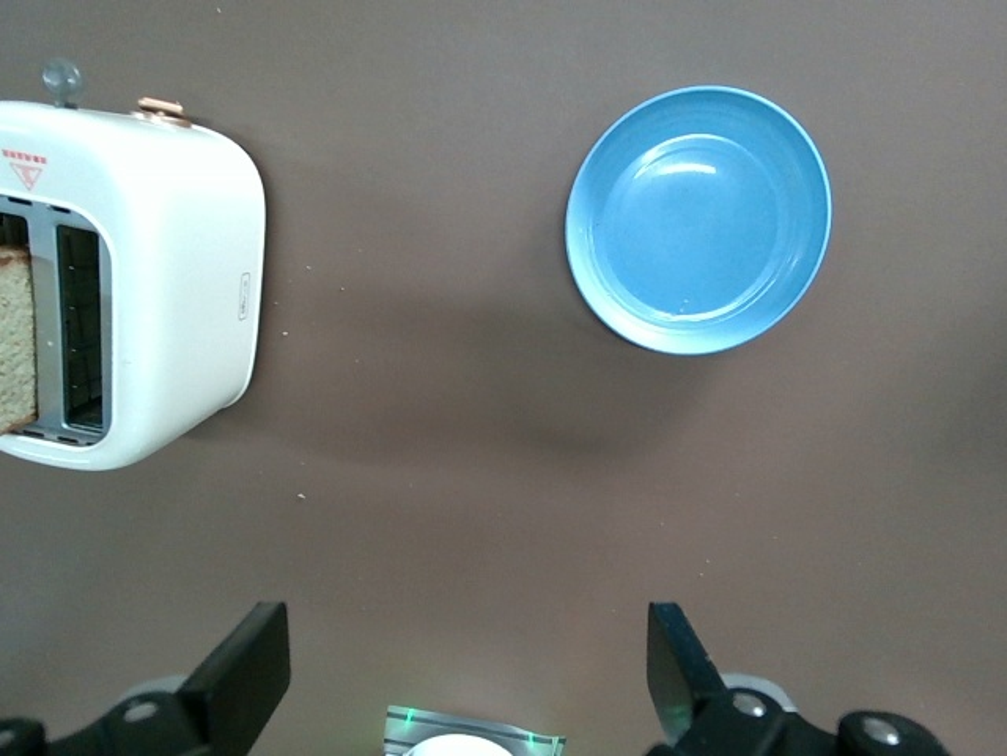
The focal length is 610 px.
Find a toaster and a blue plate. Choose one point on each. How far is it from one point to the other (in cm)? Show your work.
Toaster: at (134, 208), depth ≈ 34.4 cm
Blue plate: at (700, 205), depth ≈ 47.4 cm
Difference across the image ≈ 36.5 cm
Depth difference = 47.4 - 34.4 = 13.0 cm
Total distance = √(difference across the image² + depth difference²) = √(36.5² + 13.0²) = 38.7 cm
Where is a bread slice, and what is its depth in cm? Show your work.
Location: (19, 405)
Edge pixels: (18, 249), (18, 427)
Span in the image = 427 - 249 = 178 px
Physical span ≈ 11.0 cm
Depth = focal length × physical span / span in the image = 610 × 11.0 / 178 = 37.7 cm
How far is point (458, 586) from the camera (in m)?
0.60
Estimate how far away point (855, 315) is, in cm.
50.1
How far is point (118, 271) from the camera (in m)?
0.35
